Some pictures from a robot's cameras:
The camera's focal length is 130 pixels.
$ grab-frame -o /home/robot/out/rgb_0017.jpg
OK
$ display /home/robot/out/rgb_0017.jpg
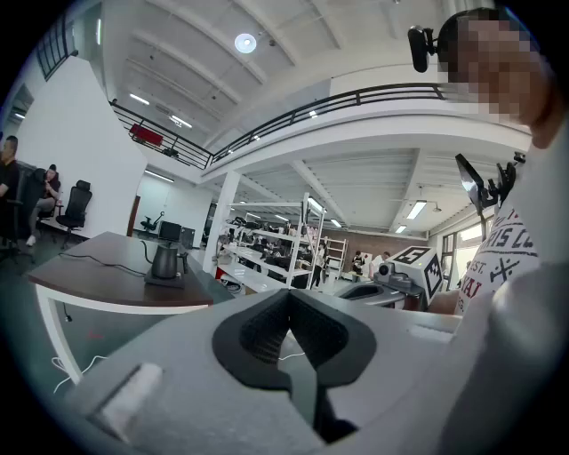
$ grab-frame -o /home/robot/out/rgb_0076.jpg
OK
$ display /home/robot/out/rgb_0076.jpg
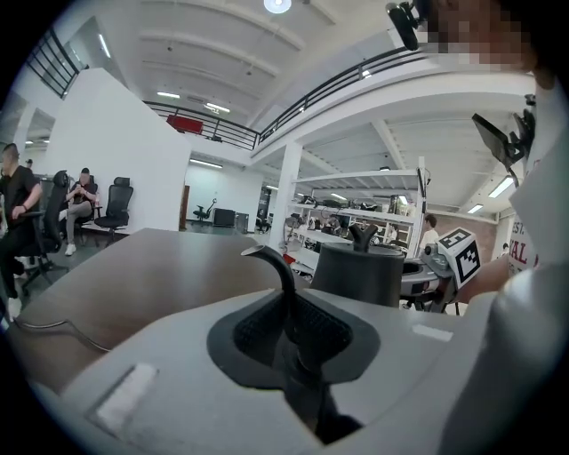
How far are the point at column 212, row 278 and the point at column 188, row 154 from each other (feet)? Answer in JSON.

{"answer_ft": 8.9}

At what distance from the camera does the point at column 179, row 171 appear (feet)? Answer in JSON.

{"answer_ft": 6.4}

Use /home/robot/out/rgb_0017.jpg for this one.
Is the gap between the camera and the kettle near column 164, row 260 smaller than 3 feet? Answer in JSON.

{"answer": true}

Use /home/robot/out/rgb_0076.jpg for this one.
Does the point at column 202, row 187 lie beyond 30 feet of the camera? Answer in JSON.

{"answer": false}

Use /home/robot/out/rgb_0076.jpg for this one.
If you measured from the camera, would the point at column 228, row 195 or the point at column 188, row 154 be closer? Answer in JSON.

{"answer": "point at column 188, row 154"}

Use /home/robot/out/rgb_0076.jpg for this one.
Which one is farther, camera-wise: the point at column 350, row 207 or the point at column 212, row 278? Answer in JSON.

{"answer": "point at column 350, row 207"}

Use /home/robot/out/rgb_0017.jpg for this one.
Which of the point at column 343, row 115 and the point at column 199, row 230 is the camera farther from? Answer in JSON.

{"answer": "point at column 199, row 230"}

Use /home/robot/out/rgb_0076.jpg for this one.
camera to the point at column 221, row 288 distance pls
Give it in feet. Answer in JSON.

{"answer_ft": 1.1}

